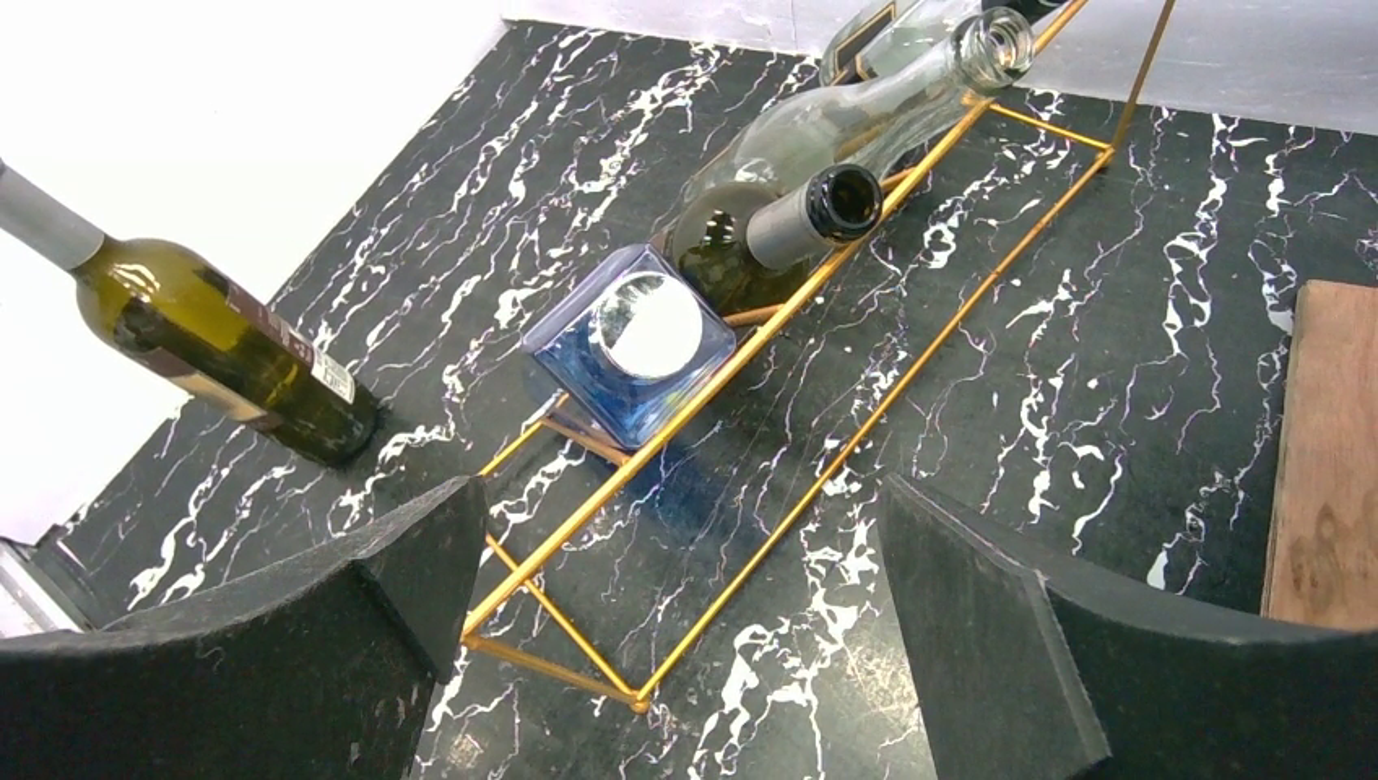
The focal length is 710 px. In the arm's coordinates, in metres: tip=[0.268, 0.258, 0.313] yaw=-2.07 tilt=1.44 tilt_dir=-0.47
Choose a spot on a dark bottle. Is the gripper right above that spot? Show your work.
Dark bottle: at (782, 229)
Going straight down, the gripper lands at: (809, 704)
Gap right in the image ≈ 0.029 m, ignoring height (the point only appears left of the landing spot because of the viewpoint)
Gap up in the image ≈ 0.145 m
Image right, in the arm's axes = (cos(yaw), sin(yaw)) = (cos(-2.07), sin(-2.07)) = (-0.479, -0.878)
Image up, in the arm's axes = (-sin(yaw), cos(yaw)) = (0.878, -0.479)
Move = gap right · image right + gap up · image up = 0.029 · (-0.479, -0.878) + 0.145 · (0.878, -0.479) = (0.113, -0.095) m
New position = tip + move = (0.268, 0.258) + (0.113, -0.095) = (0.381, 0.163) m
Length of the move = √(0.113² + (-0.095)²) = 0.148 m
Lined up (within 0.02 m)? 0.148 ≥ 0.02, so no
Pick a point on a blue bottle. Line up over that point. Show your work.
Blue bottle: at (644, 343)
Going straight down, the gripper lands at: (809, 704)
Gap right in the image ≈ -0.017 m
Gap up in the image ≈ 0.071 m
Image right, in the arm's axes = (cos(yaw), sin(yaw)) = (cos(-2.07), sin(-2.07)) = (-0.479, -0.878)
Image up, in the arm's axes = (-sin(yaw), cos(yaw)) = (0.878, -0.479)
Move = gap right · image right + gap up · image up = -0.017 · (-0.479, -0.878) + 0.071 · (0.878, -0.479) = (0.070, -0.019) m
New position = tip + move = (0.268, 0.258) + (0.070, -0.019) = (0.338, 0.239) m
Length of the move = √(0.070² + (-0.019)²) = 0.073 m
Lined up to begin with (within 0.02 m)? 0.073 ≥ 0.02, so no
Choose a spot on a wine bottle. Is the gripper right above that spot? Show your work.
Wine bottle: at (212, 343)
Going straight down, the gripper lands at: (809, 704)
Gap right in the image ≈ -0.331 m
Gap up in the image ≈ 0.202 m
Image right, in the arm's axes = (cos(yaw), sin(yaw)) = (cos(-2.07), sin(-2.07)) = (-0.479, -0.878)
Image up, in the arm's axes = (-sin(yaw), cos(yaw)) = (0.878, -0.479)
Move = gap right · image right + gap up · image up = -0.331 · (-0.479, -0.878) + 0.202 · (0.878, -0.479) = (0.336, 0.194) m
New position = tip + move = (0.268, 0.258) + (0.336, 0.194) = (0.604, 0.452) m
Length of the move = √(0.336² + 0.194²) = 0.388 m
Lined up (within 0.02 m)? 0.388 ≥ 0.02, so no
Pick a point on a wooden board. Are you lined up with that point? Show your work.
Wooden board: at (1325, 457)
Going straight down, the gripper lands at: (809, 704)
Gap right in the image ≈ 0.293 m
Gap up in the image ≈ 0.104 m
Image right, in the arm's axes = (cos(yaw), sin(yaw)) = (cos(-2.07), sin(-2.07)) = (-0.479, -0.878)
Image up, in the arm's axes = (-sin(yaw), cos(yaw)) = (0.878, -0.479)
Move = gap right · image right + gap up · image up = 0.293 · (-0.479, -0.878) + 0.104 · (0.878, -0.479) = (-0.049, -0.307) m
New position = tip + move = (0.268, 0.258) + (-0.049, -0.307) = (0.219, -0.049) m
Length of the move = √((-0.049)² + (-0.307)²) = 0.311 m
Lined up (within 0.02 m)? 0.311 ≥ 0.02, so no
